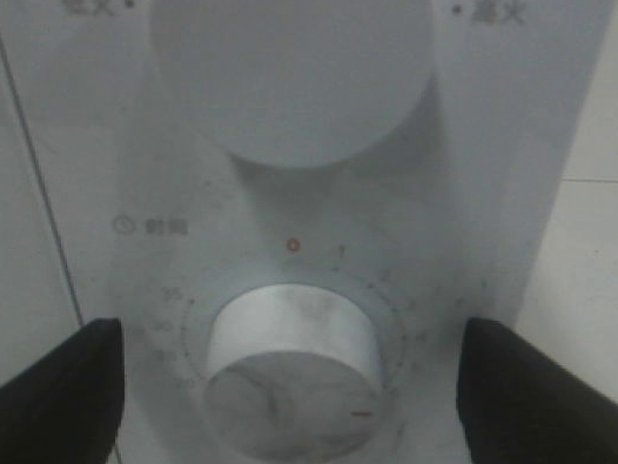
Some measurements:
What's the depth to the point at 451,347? ~13.0 cm.
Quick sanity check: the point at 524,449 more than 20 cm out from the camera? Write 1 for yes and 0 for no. 0
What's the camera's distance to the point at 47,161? ~10.4 cm.
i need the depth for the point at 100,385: ~10.4 cm.
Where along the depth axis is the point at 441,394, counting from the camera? ~14.0 cm.
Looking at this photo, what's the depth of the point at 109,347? ~10.8 cm.
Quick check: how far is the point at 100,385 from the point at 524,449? ~7.2 cm.
